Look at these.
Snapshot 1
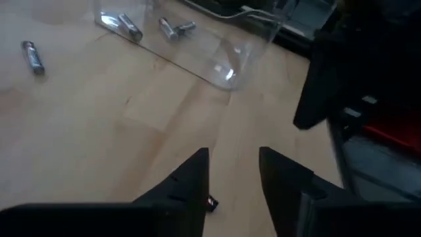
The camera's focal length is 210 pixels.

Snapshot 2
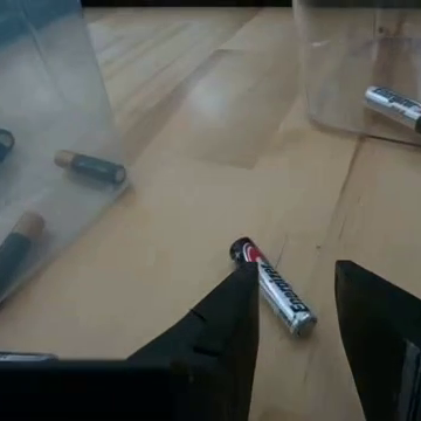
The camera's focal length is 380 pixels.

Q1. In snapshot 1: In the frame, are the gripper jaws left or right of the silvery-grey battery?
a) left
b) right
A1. b

